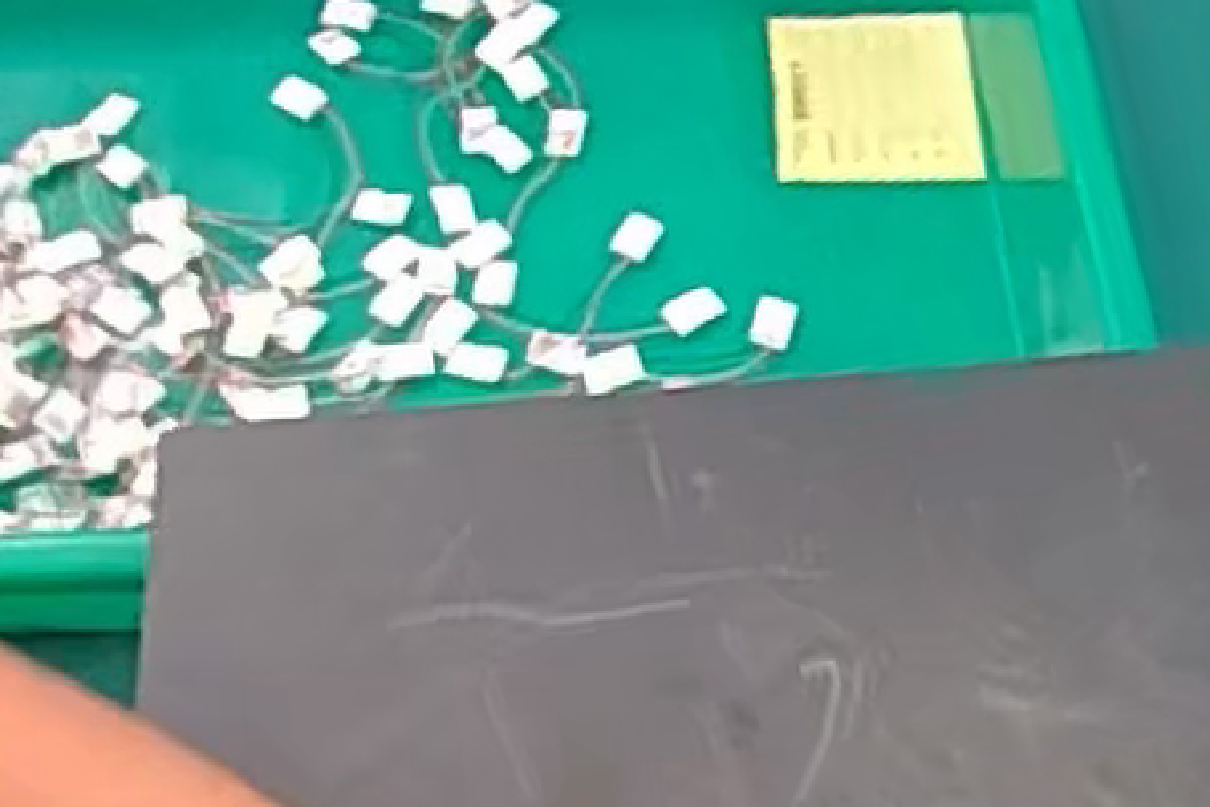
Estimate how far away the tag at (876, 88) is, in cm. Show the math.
Endpoints: (771, 97), (977, 97)
Physical size ~ 7.1 cm
Size in the image = 977 - 771 = 206 px
Focal length ~ 1900 px
Depth = focal length * physical size / size in the image = 1900 * 7.1 / 206 = 65.5 cm
